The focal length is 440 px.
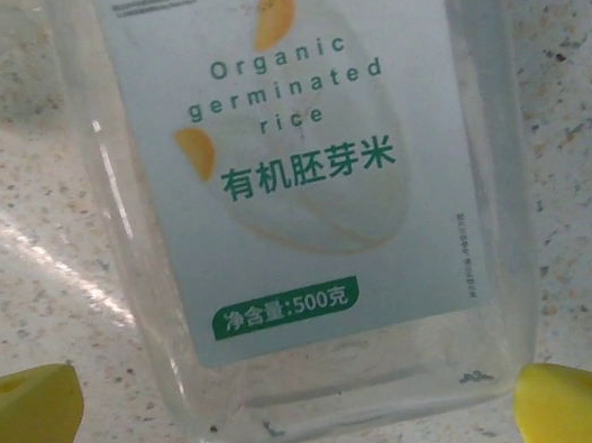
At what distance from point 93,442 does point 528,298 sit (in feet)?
0.514

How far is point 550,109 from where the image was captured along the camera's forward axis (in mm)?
131

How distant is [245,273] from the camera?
0.289 feet

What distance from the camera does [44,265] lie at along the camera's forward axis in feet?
0.460

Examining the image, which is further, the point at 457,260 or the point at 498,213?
the point at 498,213

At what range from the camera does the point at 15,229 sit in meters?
0.138

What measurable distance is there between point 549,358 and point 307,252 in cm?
11.0

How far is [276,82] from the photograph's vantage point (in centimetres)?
8.1

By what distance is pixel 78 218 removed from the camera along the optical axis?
137mm

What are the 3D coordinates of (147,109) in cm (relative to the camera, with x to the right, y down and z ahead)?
(-2.8, -2.1, 8.2)

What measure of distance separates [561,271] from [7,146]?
17.8 cm

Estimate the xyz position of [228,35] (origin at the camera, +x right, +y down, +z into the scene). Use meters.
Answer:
(-0.012, -0.034, 0.079)

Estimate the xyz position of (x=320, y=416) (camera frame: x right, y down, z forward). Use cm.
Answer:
(0.8, 6.6, 14.8)

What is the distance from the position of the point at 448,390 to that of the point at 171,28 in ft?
0.445

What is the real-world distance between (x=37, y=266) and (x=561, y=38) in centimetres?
17.5

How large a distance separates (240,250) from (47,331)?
0.319 feet

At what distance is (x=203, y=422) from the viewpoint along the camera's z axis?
0.151m

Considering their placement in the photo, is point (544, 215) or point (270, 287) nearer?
point (270, 287)

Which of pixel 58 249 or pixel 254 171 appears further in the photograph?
pixel 58 249

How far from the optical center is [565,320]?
0.145m

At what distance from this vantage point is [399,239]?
8.7cm
